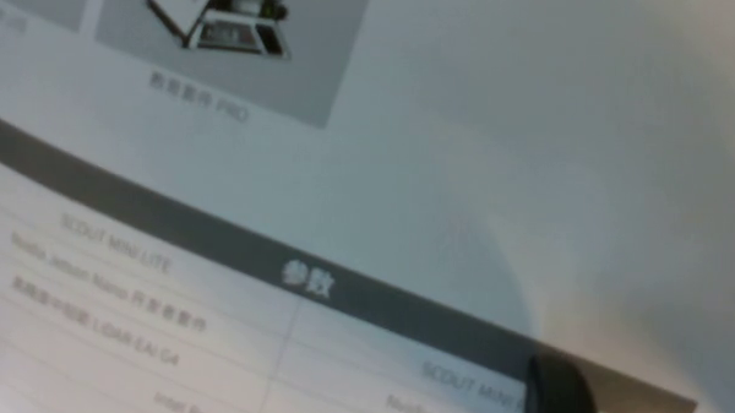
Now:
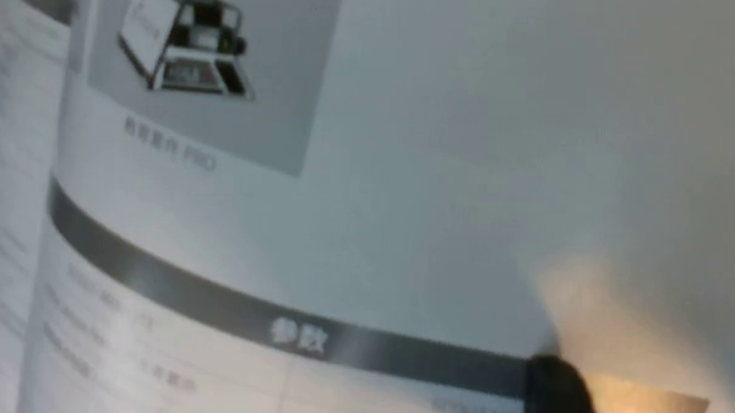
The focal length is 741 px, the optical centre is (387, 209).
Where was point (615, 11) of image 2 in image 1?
out of view
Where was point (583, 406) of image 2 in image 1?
on the gripper
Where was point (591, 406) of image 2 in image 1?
on the gripper
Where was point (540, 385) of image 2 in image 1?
on the gripper
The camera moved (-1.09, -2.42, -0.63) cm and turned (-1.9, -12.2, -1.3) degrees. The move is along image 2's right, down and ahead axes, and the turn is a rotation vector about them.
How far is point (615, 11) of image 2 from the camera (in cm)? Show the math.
Same point in image 1: out of view, so can't triangulate
Depth ≈ 9.8 cm
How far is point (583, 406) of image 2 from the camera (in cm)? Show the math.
Same point in image 1: it moves with the camera, so can't triangulate
Depth ≈ 9.6 cm
